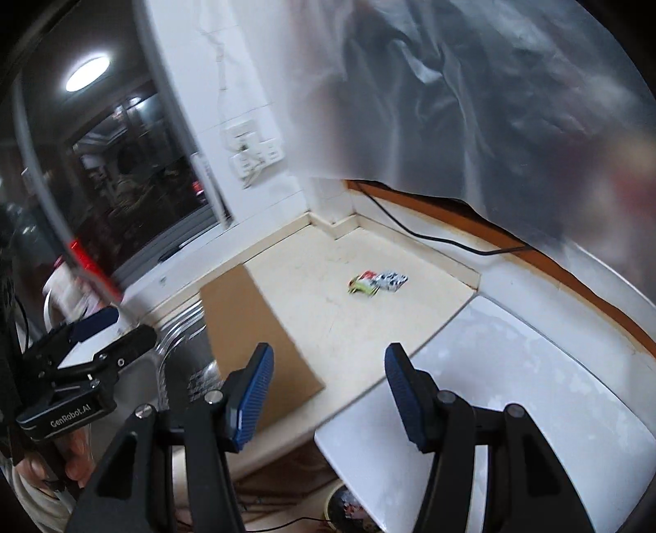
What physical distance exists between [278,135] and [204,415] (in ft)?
2.369

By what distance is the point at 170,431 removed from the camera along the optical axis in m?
0.060

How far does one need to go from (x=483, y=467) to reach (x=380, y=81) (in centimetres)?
54.9

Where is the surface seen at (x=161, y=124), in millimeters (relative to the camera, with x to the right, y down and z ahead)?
(-514, -486, 529)

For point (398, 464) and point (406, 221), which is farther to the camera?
point (406, 221)

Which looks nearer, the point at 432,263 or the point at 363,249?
the point at 432,263

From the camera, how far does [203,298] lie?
660mm

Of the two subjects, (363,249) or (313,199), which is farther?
(313,199)

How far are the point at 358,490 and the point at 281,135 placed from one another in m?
0.804

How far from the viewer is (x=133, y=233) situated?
638 millimetres

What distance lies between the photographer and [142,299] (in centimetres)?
62.6

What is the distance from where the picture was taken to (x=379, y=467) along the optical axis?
0.877ft

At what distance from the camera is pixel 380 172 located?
1.276 ft

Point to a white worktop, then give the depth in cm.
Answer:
(512, 393), 27.3 cm

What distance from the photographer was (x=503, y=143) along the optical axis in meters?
0.201

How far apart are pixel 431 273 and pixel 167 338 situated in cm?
71.5

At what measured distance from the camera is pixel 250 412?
0.257 ft

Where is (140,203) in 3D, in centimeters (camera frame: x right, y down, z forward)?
(-60.6, -25.6, 61.6)
